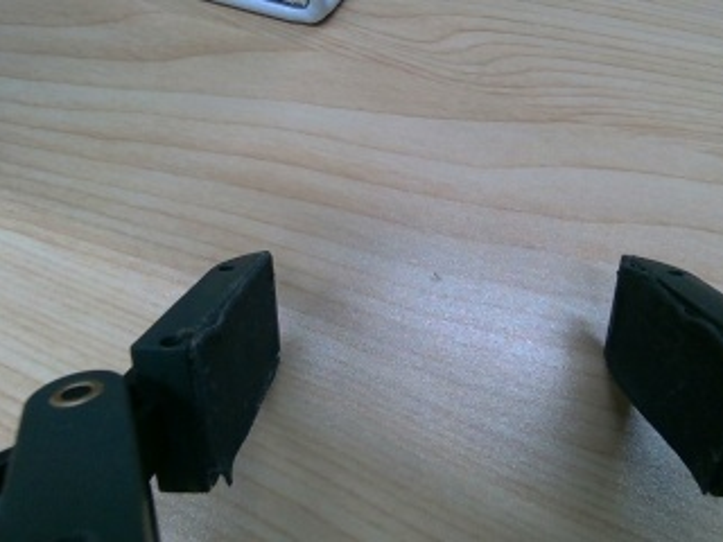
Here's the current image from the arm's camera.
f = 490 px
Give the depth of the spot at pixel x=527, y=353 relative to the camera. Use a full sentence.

Relative to the camera, the spot at pixel x=527, y=353 sits at a depth of 10.3 centimeters.

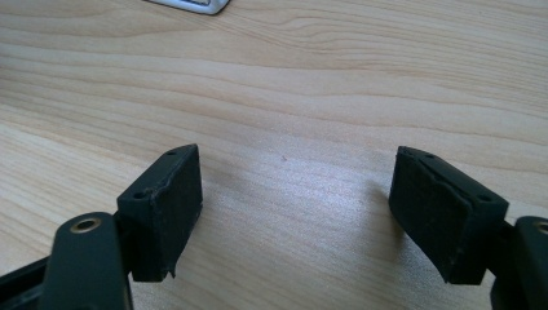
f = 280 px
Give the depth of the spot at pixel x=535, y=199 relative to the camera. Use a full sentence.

Relative to the camera, the spot at pixel x=535, y=199 sits at a depth of 10.7 centimeters.

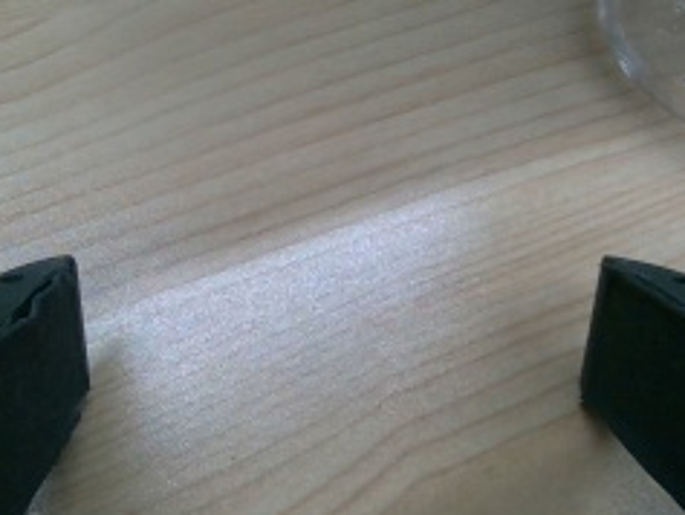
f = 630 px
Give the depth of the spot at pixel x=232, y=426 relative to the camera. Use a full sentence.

Relative to the camera, the spot at pixel x=232, y=426 sits at a depth of 9.8 centimeters.

